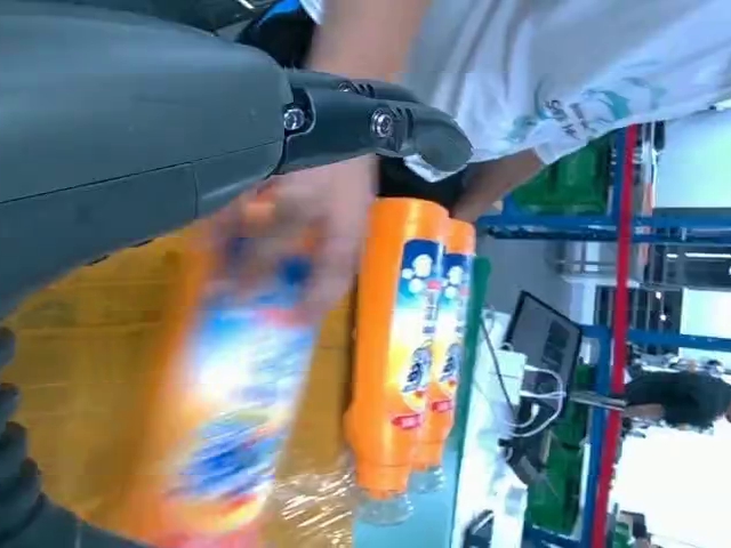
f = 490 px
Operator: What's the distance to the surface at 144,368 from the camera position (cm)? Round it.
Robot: 28cm
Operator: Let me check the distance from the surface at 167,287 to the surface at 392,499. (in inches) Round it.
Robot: 12in
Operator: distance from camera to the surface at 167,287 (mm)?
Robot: 293mm
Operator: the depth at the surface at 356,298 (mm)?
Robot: 470mm
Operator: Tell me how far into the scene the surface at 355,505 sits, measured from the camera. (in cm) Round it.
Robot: 50cm
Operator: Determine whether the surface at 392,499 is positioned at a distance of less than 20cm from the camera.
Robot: no
